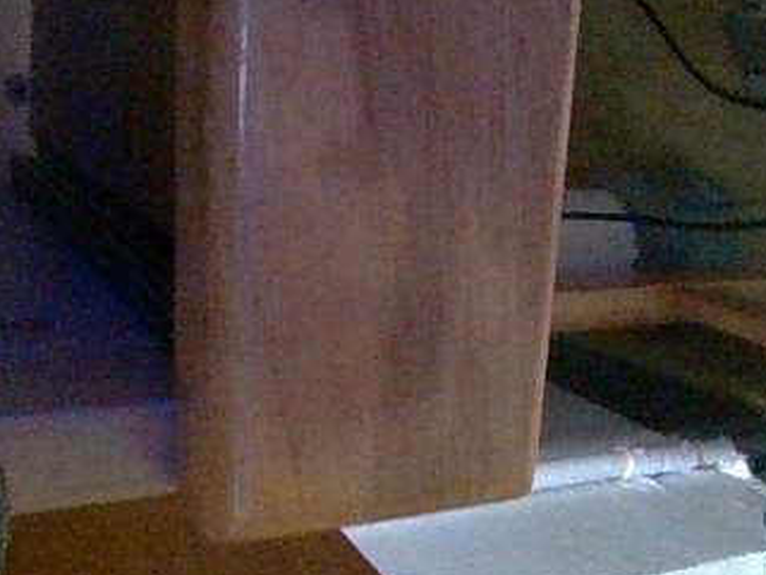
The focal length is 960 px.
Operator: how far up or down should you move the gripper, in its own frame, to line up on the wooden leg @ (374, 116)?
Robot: 3.3cm up
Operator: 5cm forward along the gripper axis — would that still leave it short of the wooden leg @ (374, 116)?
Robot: no
